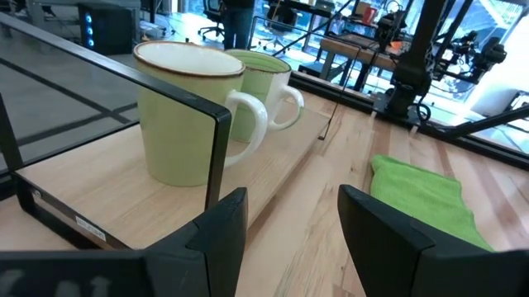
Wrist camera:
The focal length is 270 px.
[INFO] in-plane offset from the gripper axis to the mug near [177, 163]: 9cm left / 4cm down
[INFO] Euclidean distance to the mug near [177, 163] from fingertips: 17cm
